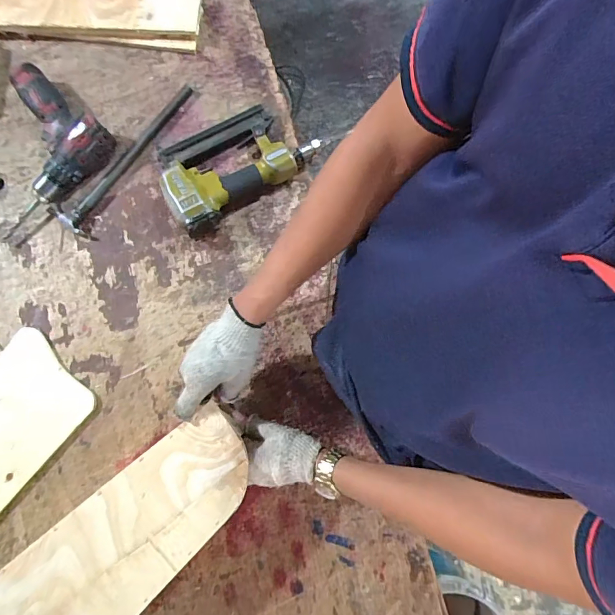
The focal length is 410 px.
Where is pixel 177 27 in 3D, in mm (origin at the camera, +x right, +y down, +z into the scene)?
(-214, -460, 681)

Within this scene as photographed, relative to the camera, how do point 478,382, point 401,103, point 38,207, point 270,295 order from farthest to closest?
point 38,207 → point 270,295 → point 401,103 → point 478,382

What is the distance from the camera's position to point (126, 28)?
0.677 m

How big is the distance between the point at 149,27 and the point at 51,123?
0.225 metres

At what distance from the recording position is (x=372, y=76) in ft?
4.757

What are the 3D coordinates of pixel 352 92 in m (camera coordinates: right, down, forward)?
(0.156, -0.746, 1.440)

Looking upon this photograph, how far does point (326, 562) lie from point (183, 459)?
0.251 m

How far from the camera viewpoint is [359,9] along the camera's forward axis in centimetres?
149.8

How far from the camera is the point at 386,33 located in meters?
1.470

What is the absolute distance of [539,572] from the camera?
1.086ft

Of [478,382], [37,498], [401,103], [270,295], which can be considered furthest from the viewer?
[37,498]

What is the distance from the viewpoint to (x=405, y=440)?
0.391 metres

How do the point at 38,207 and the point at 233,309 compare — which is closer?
the point at 233,309

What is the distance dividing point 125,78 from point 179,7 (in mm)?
145

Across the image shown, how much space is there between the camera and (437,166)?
32.0 centimetres

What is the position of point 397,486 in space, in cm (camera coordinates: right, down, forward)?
(9.5, 19.1, 43.7)

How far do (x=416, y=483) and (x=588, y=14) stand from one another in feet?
1.311

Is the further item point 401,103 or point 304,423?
point 304,423

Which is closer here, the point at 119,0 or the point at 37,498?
the point at 37,498

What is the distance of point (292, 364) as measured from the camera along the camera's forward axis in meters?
0.610

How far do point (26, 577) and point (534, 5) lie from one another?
0.681m

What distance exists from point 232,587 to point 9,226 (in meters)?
0.628

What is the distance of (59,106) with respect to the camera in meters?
0.642
